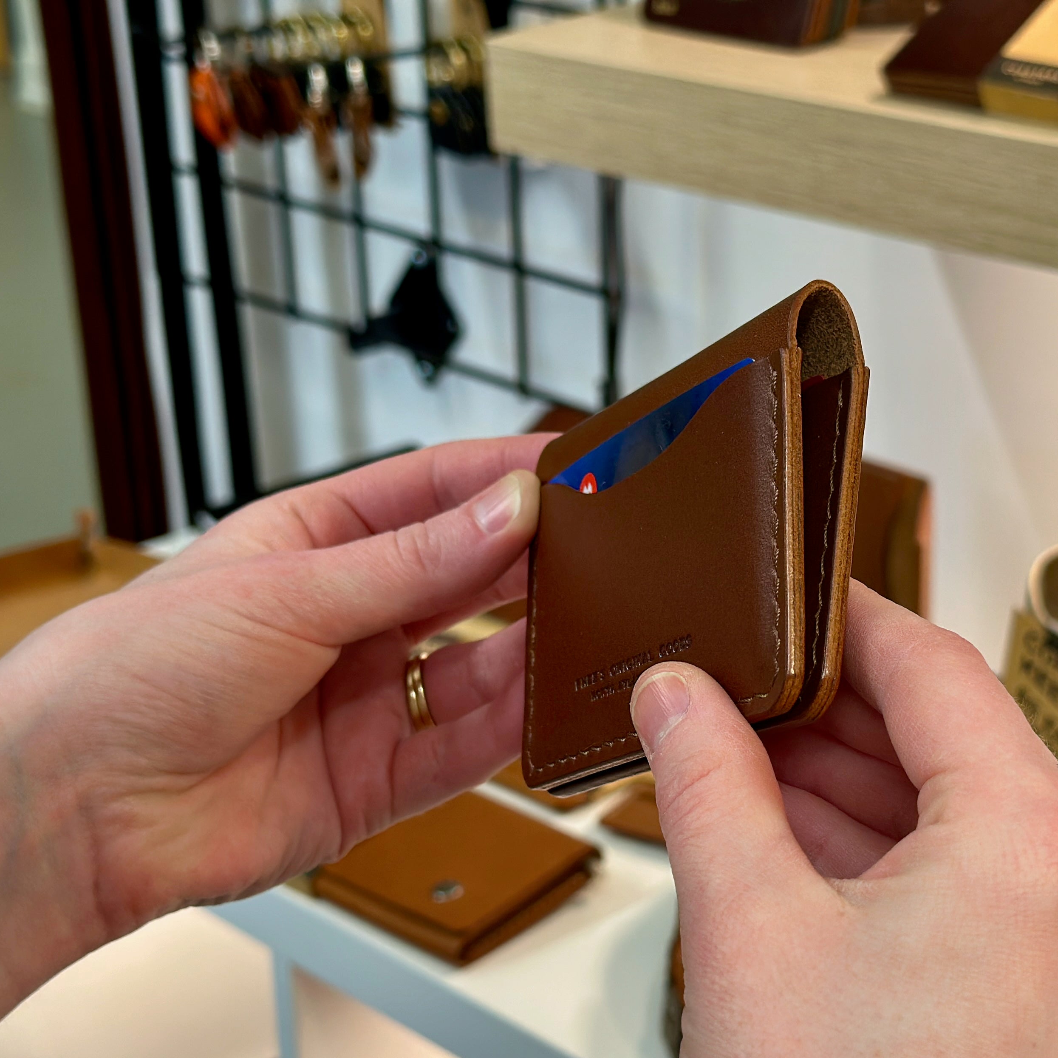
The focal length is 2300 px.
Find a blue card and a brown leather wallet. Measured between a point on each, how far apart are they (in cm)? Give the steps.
Blue card: at (639, 439), depth ≈ 51.9 cm
Brown leather wallet: at (701, 544), depth ≈ 49.4 cm
Offset across the image ≈ 2.8 cm
Depth offset = 51.9 - 49.4 = 2.5 cm
Total distance = sqrt(offset across the image^2 + depth offset^2) = sqrt(2.8^2 + 2.5^2) = 3.8 cm
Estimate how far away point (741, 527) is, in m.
0.483
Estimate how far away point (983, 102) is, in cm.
57.5
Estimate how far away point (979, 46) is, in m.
0.579
